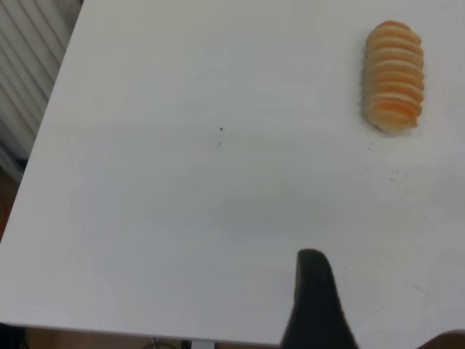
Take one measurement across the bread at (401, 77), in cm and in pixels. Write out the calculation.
Real span: about 6.6 cm
Endpoints: (362, 77), (423, 77)
Span in pixels = 423 - 362 = 61 px
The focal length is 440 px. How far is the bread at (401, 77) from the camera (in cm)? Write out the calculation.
Depth = focal length * real span / span in pixels = 440 * 6.6 / 61 = 47.6 cm
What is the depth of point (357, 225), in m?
0.45
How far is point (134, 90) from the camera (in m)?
0.54
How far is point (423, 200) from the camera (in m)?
0.46
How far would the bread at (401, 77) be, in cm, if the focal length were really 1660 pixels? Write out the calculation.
Depth = focal length * real span / span in pixels = 1660 * 6.6 / 61 = 179.6 cm
